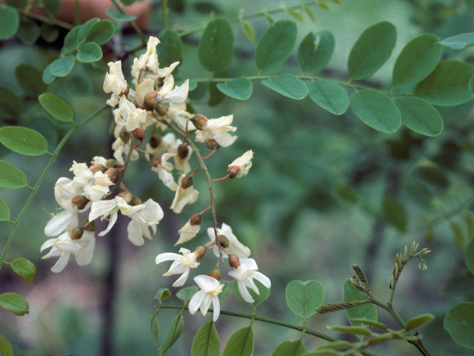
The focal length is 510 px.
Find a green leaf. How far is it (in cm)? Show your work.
Pixel: (358, 309)
Edges: (345, 280), (363, 338)
Size in pixels = sqrt((363 - 345)**2 + (338 - 280)**2) = 61 px
Physical size ~ 3.1 cm
Depth = focal length * physical size / size in pixels = 510 * 3.1 / 61 = 25.9 cm
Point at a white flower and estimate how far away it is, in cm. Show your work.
Pixel: (206, 296)
Edges: (205, 314), (207, 276)
Size in pixels = sqrt((207 - 205)**2 + (314 - 276)**2) = 38 px
Physical size ~ 1.8 cm
Depth = focal length * physical size / size in pixels = 510 * 1.8 / 38 = 24.2 cm
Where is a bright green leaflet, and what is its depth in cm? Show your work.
Pixel: (372, 50)
Edges: (351, 78), (391, 24)
Size in pixels = sqrt((391 - 351)**2 + (78 - 24)**2) = 67 px
Physical size ~ 4.1 cm
Depth = focal length * physical size / size in pixels = 510 * 4.1 / 67 = 31.2 cm
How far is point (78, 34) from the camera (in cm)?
28.3
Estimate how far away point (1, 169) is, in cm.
26.5
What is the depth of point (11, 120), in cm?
34.3
